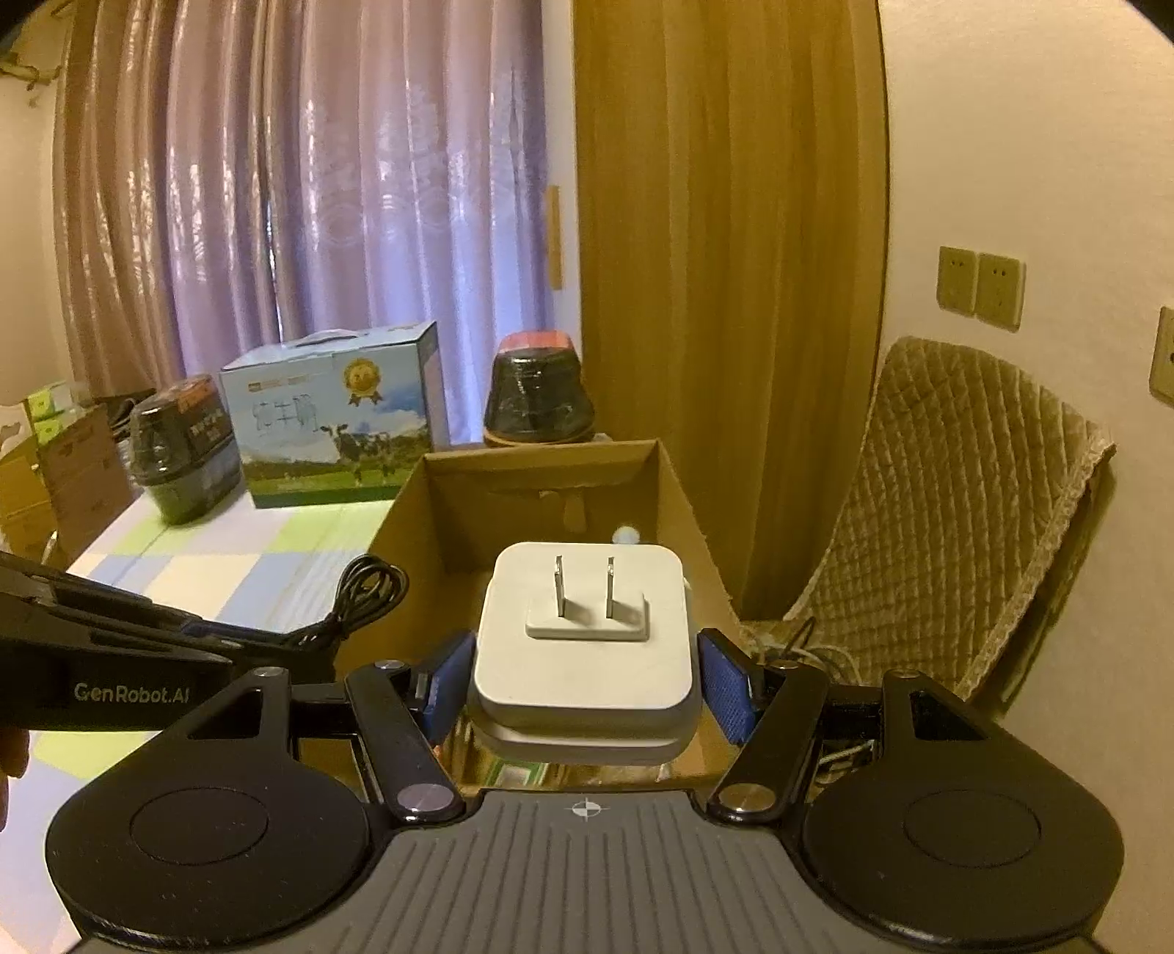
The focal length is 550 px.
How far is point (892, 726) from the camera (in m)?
0.065
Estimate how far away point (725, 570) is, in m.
0.983
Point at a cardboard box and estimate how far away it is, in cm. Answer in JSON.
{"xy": [336, 415], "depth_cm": 60.5}
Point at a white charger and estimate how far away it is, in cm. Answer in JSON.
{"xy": [585, 667], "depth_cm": 11.9}
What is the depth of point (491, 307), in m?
1.437
